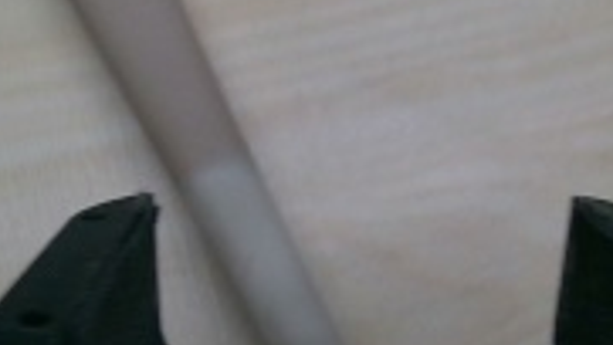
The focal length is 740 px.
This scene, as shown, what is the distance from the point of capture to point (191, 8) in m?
0.18

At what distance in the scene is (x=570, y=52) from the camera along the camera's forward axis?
174mm

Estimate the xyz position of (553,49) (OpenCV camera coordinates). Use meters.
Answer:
(0.058, -0.028, 0.174)

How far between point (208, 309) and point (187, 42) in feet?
0.18

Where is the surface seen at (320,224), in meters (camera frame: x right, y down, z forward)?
(0.003, 0.011, 0.157)

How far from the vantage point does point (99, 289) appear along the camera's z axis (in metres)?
0.08

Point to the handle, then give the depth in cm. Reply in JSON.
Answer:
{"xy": [276, 302], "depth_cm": 13.3}

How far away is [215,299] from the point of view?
151 millimetres

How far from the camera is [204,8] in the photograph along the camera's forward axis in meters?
0.18

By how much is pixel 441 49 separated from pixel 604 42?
1.51 inches

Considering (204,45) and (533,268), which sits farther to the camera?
(204,45)

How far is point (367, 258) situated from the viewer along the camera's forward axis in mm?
154

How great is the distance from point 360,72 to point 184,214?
52 millimetres

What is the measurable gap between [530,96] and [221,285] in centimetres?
8.2

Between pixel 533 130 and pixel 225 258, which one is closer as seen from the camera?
pixel 225 258

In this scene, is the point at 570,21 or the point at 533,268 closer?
the point at 533,268

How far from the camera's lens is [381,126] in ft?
0.55

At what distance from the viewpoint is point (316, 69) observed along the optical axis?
0.563 ft
